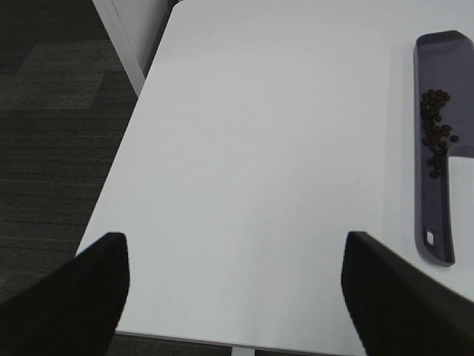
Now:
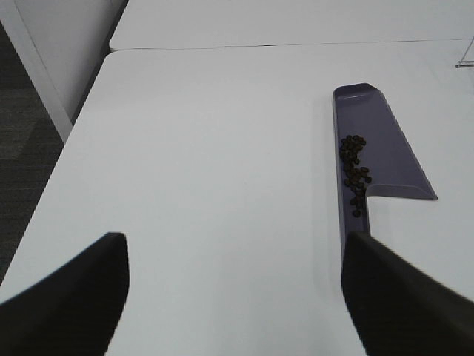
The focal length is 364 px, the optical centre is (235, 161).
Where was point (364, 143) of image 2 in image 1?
[447, 98]
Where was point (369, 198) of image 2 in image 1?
[450, 158]
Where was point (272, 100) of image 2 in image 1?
[346, 51]
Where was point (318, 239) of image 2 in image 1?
[390, 198]
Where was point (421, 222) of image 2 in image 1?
out of view
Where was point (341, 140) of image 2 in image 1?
[422, 95]
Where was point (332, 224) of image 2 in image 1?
[407, 183]
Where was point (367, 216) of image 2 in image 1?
[447, 177]
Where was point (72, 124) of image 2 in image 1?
[144, 76]
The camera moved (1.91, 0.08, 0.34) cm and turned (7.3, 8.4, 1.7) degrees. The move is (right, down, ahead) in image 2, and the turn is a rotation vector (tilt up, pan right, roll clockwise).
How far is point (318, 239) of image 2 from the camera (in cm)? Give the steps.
In image 1: (390, 198)
Lens distortion: small
Without the rotation = (390, 198) rotated by (-7.3, -8.4, -1.7) degrees = (334, 239)
Parallax in x = 334 - 318 = 16 px
Pixels from centre = 334 - 235 = 99 px
Depth = (focal length × move right - pixels from centre × move ahead) / parallax = (364 × 1.91 - 99 × 0.34) / 16 = (695.24 - 33.66) / 16 = 661.58 / 16 = 41.3 cm
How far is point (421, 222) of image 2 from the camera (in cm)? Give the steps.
In image 1: out of view, so can't triangulate
Depth by eye ≈ 43.2 cm
